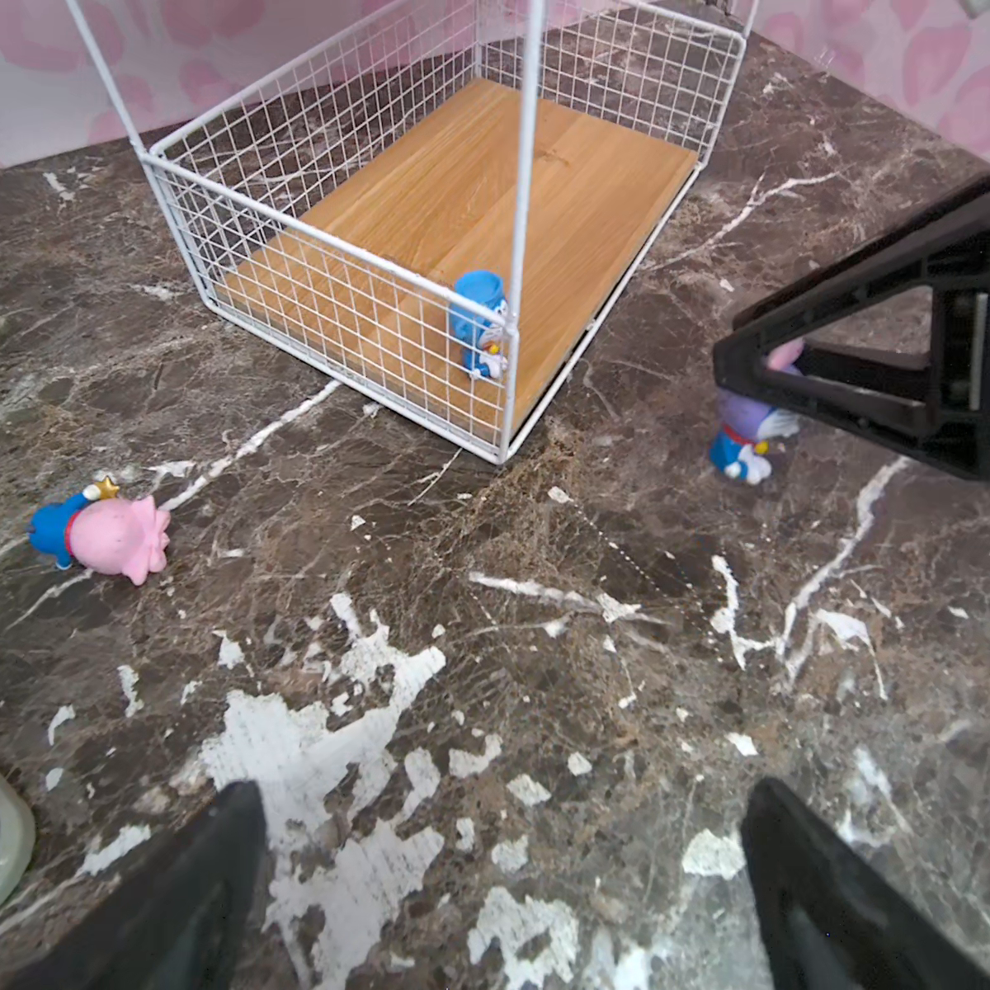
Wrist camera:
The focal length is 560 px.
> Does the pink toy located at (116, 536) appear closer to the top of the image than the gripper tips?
Yes.
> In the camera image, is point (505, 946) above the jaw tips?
No.
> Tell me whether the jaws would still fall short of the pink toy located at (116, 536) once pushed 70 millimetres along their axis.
yes
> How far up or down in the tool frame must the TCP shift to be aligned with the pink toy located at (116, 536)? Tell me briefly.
The gripper should go 26 millimetres down.
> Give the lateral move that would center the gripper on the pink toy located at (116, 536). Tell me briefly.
Maybe 152 millimetres to the left.
